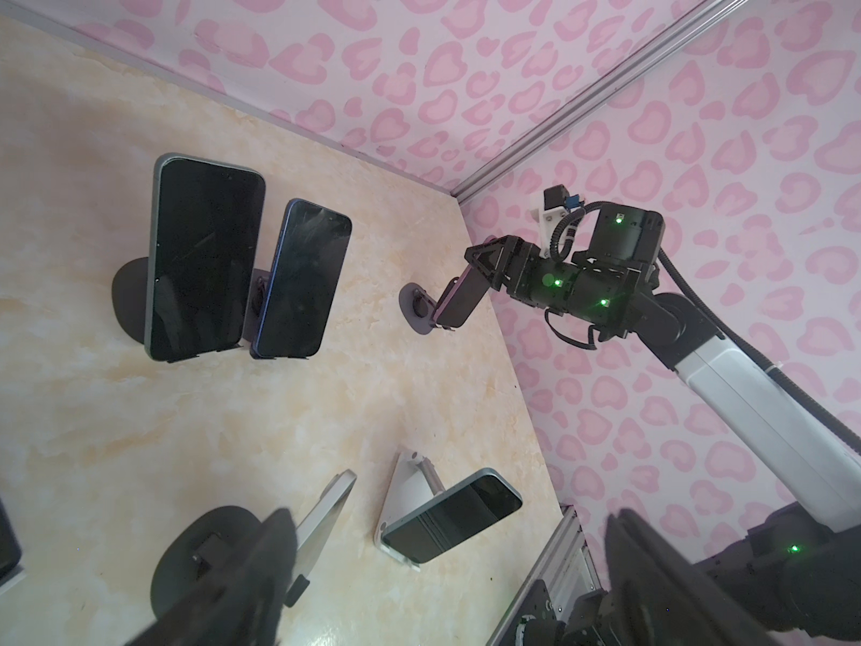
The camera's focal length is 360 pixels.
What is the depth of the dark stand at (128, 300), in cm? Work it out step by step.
True size ≈ 6.1 cm
Opposite edges: (127, 333), (130, 260)
Apparent size = √((130 − 127)² + (333 − 260)²) = 73 px
Depth = focal length × true size ÷ apparent size = 360 × 6.1 ÷ 73 = 30.1 cm
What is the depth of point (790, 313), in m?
0.591
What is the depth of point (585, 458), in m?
0.796
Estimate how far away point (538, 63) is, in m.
0.609
